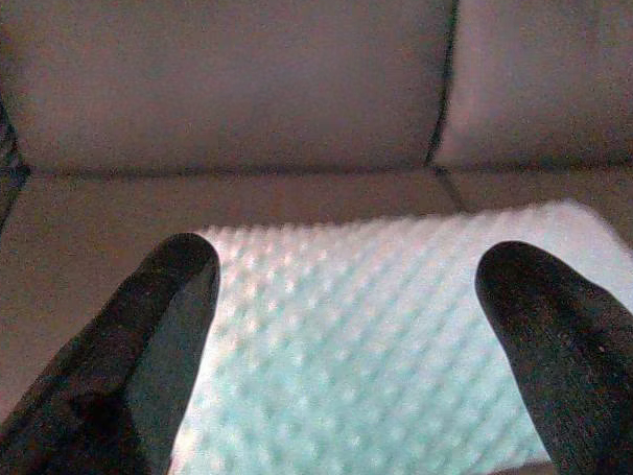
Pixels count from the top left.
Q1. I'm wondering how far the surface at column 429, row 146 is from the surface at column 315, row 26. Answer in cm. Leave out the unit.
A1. 22.7

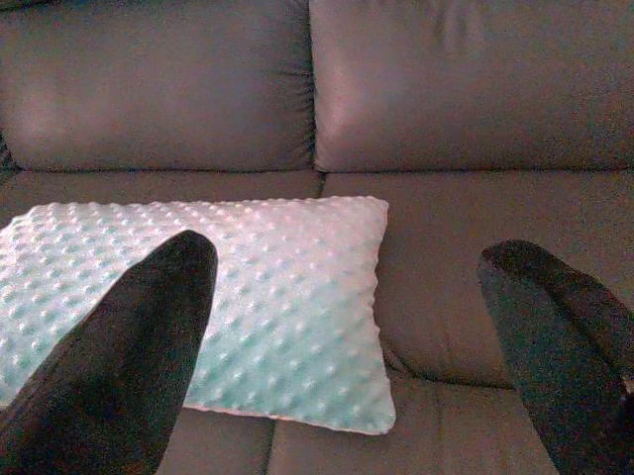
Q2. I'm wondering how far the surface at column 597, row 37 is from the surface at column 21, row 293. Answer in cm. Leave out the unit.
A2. 69.1

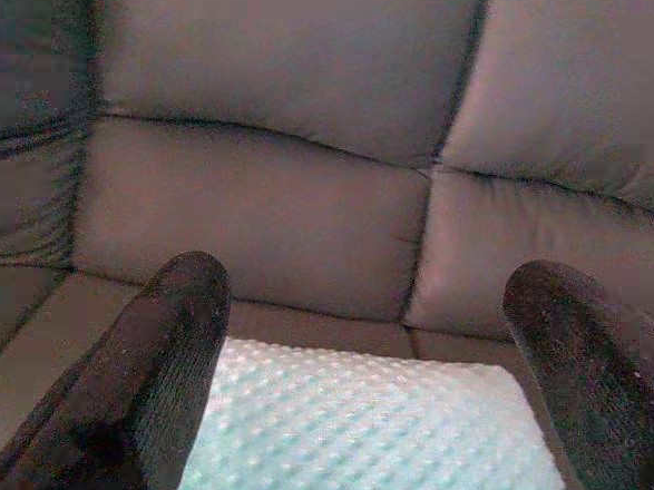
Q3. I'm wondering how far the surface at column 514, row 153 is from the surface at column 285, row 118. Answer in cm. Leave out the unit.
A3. 35.2

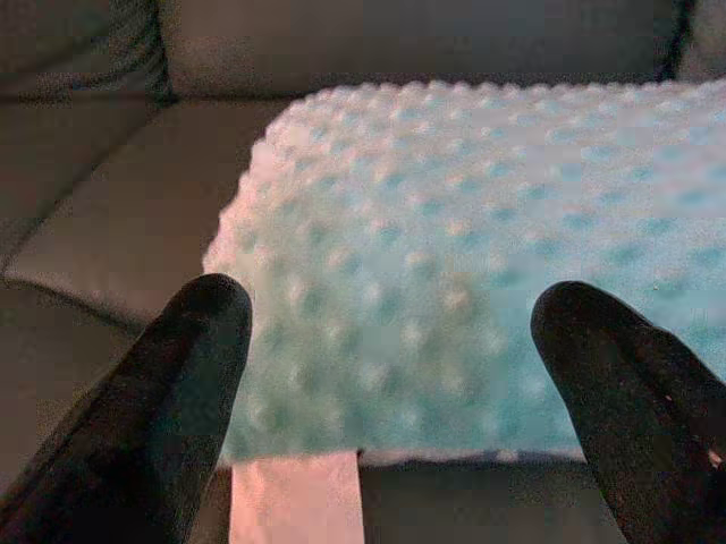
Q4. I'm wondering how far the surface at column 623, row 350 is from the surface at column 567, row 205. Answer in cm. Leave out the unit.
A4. 11.0

